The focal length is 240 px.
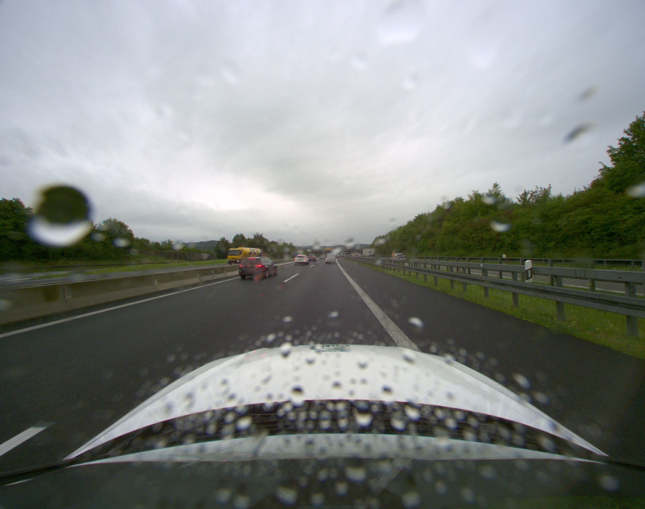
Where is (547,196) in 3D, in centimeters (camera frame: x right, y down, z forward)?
(2390, -604, 2619)

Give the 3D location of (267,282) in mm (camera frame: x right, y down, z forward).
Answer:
(-3427, 1668, 13942)

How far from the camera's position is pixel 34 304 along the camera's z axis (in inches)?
245

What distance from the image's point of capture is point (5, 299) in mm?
5637

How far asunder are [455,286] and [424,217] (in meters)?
58.1

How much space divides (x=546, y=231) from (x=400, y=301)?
27.1 meters

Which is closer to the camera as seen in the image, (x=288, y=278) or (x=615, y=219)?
(x=288, y=278)

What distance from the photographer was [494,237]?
109 feet

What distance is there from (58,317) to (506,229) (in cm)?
3895

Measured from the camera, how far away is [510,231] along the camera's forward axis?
99.4ft

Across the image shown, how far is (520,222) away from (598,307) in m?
31.0

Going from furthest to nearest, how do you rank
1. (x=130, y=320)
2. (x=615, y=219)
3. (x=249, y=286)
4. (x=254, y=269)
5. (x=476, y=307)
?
(x=615, y=219) → (x=254, y=269) → (x=249, y=286) → (x=476, y=307) → (x=130, y=320)

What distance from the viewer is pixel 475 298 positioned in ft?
25.7

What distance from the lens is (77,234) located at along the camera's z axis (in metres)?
51.1

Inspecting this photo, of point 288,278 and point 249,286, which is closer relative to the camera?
point 249,286

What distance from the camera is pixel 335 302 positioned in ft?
25.1

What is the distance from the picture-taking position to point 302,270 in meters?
25.3

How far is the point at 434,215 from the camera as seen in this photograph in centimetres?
5933

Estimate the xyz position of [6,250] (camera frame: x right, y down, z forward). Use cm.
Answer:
(-4689, -36, 3528)

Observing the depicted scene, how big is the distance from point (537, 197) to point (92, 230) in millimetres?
82654

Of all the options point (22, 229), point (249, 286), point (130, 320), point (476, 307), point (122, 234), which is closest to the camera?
point (130, 320)

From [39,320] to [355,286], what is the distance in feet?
33.2

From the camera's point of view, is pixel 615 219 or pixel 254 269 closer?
pixel 254 269
